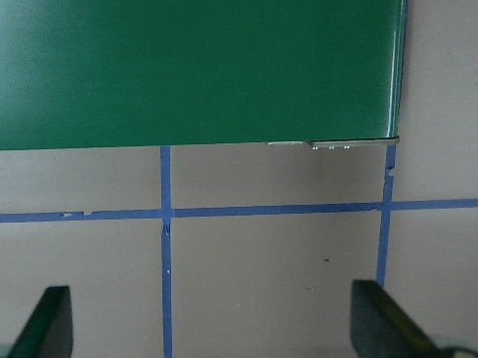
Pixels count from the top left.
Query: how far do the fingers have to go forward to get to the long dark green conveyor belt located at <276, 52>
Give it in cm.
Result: 24.2
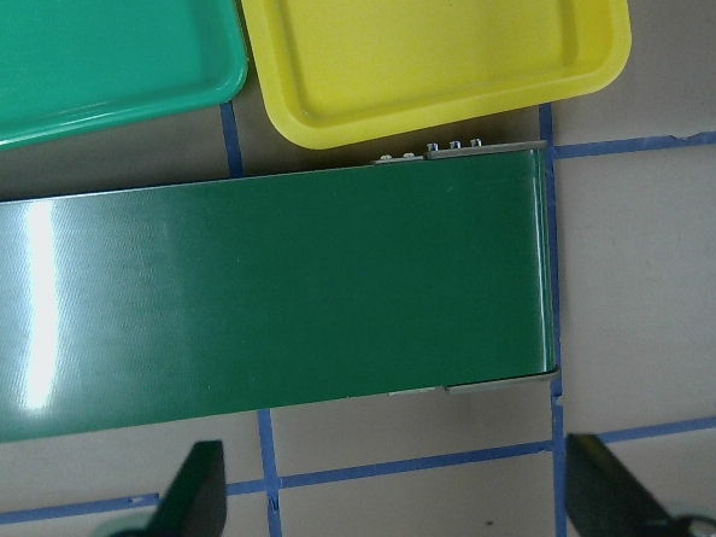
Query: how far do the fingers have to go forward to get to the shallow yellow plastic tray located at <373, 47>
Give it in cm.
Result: 26.8
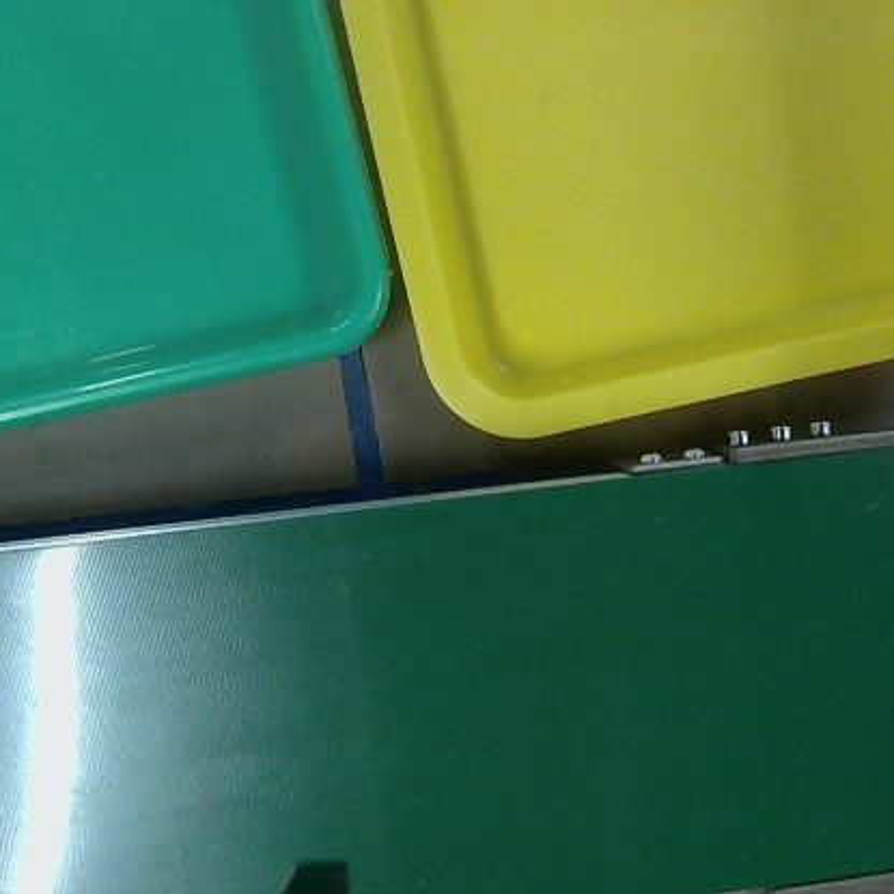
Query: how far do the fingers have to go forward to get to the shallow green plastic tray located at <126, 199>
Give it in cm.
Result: 22.9
